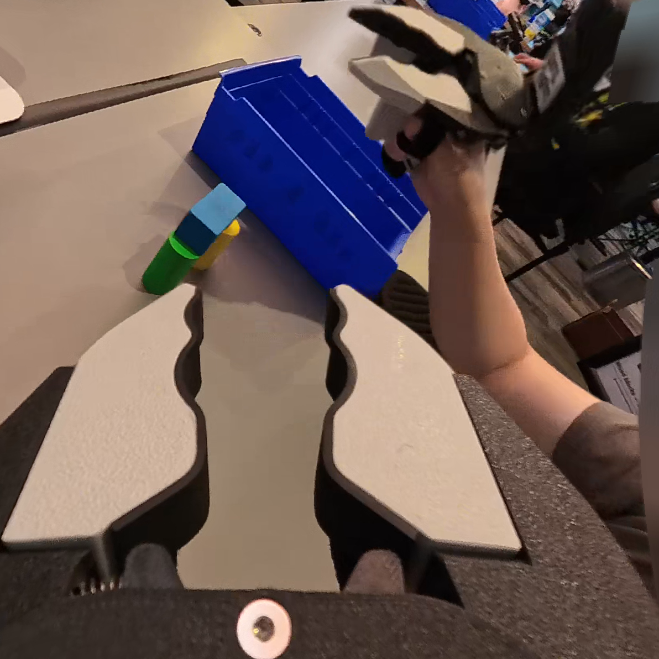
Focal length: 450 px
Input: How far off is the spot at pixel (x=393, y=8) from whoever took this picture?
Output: 12.8 inches
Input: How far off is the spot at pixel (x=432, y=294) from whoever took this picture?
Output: 20.9 inches
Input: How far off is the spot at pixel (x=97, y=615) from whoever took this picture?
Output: 1.9 inches
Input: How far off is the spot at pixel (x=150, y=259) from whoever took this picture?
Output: 15.9 inches
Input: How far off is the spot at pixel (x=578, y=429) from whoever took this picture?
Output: 18.8 inches
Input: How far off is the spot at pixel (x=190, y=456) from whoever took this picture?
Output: 2.8 inches
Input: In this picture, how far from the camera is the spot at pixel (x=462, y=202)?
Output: 16.5 inches
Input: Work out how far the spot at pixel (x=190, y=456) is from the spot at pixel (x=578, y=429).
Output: 19.2 inches
